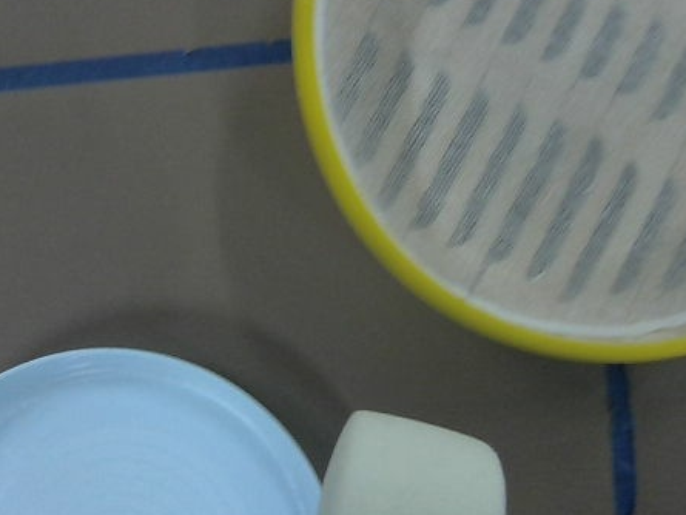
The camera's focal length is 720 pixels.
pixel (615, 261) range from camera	0.271 metres
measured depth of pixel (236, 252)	0.297 metres
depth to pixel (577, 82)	0.268 metres
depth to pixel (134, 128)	0.295 metres
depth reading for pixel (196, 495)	0.302 metres
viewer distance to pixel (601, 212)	0.270 metres
